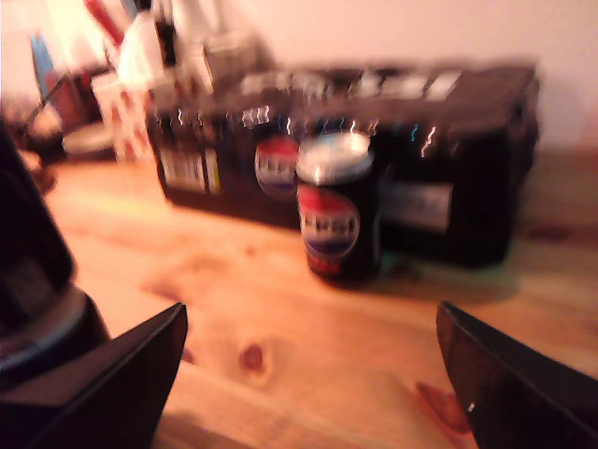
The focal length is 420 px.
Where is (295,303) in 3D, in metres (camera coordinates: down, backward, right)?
(0.062, -0.344, -0.008)

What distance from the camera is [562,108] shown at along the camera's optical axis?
51.6cm

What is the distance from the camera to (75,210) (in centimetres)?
55.1

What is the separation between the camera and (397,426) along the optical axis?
242mm

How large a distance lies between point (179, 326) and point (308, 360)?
18.4 cm

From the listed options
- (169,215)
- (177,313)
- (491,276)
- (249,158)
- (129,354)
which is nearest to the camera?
(129,354)

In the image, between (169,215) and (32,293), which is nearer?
(32,293)

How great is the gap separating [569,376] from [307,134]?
316 millimetres

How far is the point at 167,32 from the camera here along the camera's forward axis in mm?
652

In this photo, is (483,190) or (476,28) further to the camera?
(476,28)

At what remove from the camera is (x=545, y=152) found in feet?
1.74

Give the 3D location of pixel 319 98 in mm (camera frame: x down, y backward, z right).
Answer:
(-131, -432, 14)

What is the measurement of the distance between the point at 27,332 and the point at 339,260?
0.21 metres

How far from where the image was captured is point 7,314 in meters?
0.17

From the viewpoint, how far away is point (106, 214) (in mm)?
531

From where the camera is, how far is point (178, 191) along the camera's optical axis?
495mm

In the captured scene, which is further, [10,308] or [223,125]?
[223,125]

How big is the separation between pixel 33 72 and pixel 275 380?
75.2cm

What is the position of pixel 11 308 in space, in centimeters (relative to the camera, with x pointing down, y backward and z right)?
(3.2, -16.8, -11.7)

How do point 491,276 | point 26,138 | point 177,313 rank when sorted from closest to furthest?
1. point 177,313
2. point 491,276
3. point 26,138

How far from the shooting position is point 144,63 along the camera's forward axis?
618mm
